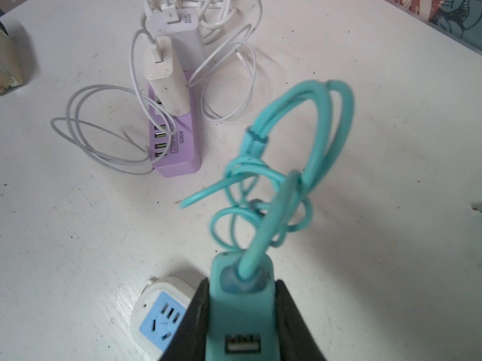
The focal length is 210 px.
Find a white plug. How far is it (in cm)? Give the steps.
Position in the image: (164, 74)
Opposite edges: (153, 45), (180, 115)
Size in pixels = √((180 - 153)² + (115 - 45)²) = 75 px
Real size ≈ 6.9 cm
Distance from the camera = focal length × real size / size in pixels = 210 × 6.9 / 75 = 19.3 cm
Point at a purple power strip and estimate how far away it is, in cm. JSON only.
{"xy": [181, 162], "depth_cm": 22.5}
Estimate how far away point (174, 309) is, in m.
0.188
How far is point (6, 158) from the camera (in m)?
0.268
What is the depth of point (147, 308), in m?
0.187
